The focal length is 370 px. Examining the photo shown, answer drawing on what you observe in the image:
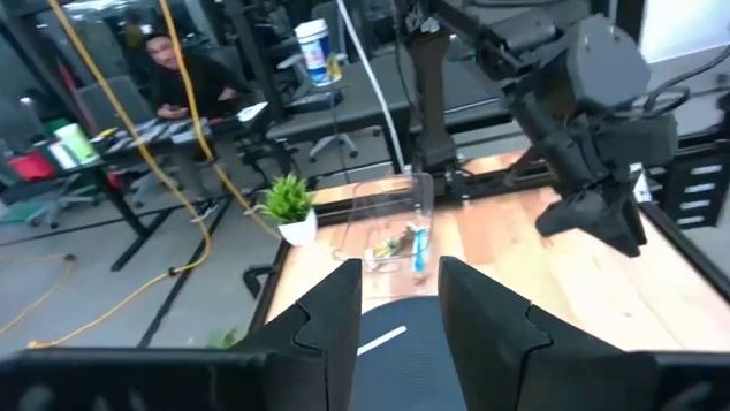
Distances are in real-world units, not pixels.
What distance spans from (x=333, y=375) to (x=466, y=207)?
0.797 meters

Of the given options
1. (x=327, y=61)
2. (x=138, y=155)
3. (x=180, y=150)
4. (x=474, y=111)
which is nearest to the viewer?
(x=474, y=111)

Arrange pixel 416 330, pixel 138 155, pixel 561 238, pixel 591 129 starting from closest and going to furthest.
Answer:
pixel 591 129, pixel 416 330, pixel 561 238, pixel 138 155

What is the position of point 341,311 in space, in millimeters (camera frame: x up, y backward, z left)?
(-21, -72, 5)

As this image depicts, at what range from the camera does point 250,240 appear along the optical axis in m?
2.640

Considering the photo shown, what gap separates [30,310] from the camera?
2.667 meters

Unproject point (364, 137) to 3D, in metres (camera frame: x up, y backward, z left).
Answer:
(0.648, -3.569, 0.005)

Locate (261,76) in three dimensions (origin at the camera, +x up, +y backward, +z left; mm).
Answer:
(385, -1117, 308)

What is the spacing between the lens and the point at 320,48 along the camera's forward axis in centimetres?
136.9

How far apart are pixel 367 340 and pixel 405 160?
639 mm

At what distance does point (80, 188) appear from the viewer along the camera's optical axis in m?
4.321

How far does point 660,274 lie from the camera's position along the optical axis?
0.563m

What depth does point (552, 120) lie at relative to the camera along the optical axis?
14.45 inches

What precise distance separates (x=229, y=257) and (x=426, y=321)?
217.9 cm

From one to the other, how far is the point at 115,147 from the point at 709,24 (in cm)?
420.7

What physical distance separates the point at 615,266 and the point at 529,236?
0.150m

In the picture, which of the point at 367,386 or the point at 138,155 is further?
the point at 138,155

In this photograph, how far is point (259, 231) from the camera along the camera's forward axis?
8.845ft

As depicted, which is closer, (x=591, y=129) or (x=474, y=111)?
(x=591, y=129)

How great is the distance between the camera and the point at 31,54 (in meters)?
3.232

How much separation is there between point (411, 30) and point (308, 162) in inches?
114.49

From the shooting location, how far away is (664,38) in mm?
2846

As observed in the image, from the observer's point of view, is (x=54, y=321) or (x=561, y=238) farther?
(x=54, y=321)
